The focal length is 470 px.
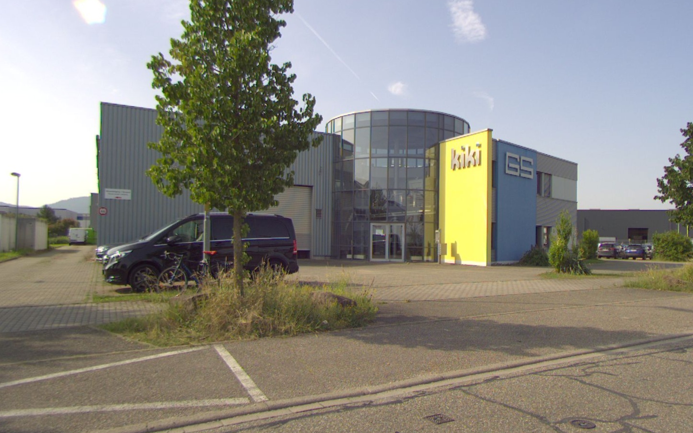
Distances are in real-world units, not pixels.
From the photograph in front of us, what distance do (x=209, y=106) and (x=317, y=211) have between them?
2318 centimetres

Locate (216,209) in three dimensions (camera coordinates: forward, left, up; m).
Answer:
(7.13, 1.92, 0.10)

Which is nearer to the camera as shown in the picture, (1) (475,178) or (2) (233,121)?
(2) (233,121)

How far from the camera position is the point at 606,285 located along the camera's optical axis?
13005mm

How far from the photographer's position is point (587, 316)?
333 inches

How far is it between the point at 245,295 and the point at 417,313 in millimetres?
3090

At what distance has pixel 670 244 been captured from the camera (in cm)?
4246

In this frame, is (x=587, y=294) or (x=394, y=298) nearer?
(x=394, y=298)

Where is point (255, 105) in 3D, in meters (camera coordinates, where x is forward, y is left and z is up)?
(7.08, 1.33, 1.58)

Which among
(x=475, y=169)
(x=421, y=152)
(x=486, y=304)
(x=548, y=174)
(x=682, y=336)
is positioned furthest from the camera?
(x=548, y=174)

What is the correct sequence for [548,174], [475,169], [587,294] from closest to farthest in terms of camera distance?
[587,294]
[475,169]
[548,174]

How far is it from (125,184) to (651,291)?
23988mm

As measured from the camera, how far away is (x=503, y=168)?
26905 mm

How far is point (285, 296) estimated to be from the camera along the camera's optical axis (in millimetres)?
7517

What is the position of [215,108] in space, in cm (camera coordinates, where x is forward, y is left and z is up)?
(688, 185, 147)

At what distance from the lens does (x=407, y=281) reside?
13.3m

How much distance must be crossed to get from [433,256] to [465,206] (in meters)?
4.02

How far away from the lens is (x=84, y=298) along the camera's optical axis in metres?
9.98

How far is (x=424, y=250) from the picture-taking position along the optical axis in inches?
1200

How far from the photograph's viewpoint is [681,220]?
1483 cm

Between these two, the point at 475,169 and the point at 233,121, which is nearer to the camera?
the point at 233,121

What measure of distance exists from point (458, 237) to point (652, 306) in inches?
669

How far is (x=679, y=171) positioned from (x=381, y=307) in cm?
1194
